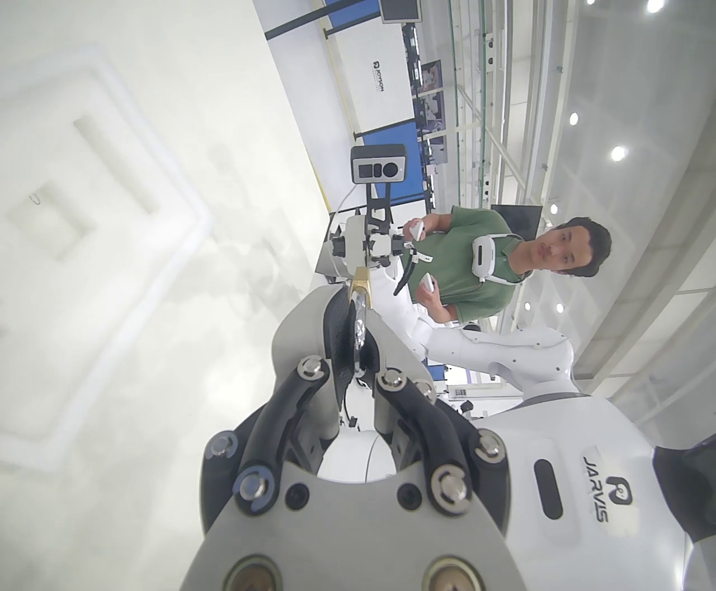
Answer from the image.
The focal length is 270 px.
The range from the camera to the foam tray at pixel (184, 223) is 31.3cm.
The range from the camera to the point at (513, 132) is 447.7cm.
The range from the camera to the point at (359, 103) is 359.6cm.
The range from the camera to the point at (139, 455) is 26.7cm.
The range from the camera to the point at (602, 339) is 380.2cm.
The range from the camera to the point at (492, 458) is 6.9cm.
